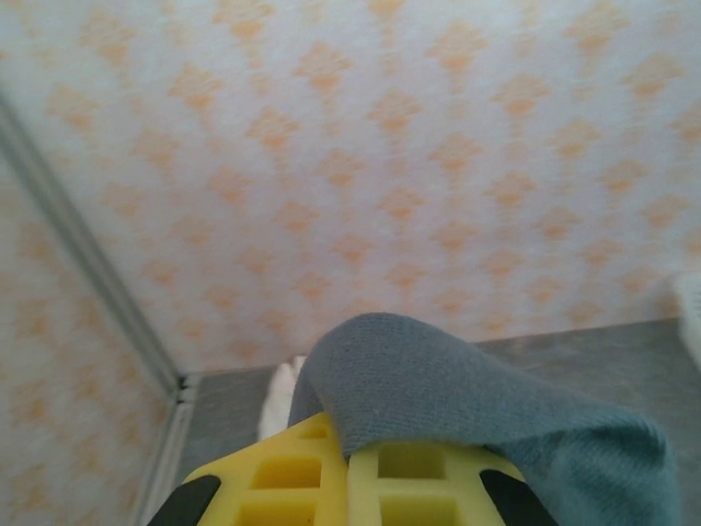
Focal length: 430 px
From where this photo was taken, how far away is the spot at (x=241, y=323)? Tell me briefly.
0.706 meters or so.

When you look at this picture and think about how far things are from the camera, which would you say is nearer, the spot at (x=214, y=367) or the spot at (x=298, y=471)? Tell me briefly.
Should be the spot at (x=298, y=471).

closer one? the spot at (x=285, y=81) / the spot at (x=116, y=437)
Tell me briefly.
The spot at (x=285, y=81), I think.

Need to know the nearer one: the spot at (x=114, y=213) or the spot at (x=469, y=423). Tell me briefly.
the spot at (x=469, y=423)

What's the straight distance from the spot at (x=114, y=213) over to the spot at (x=285, y=81)? Answer in a sentence.
I get 0.295 meters.

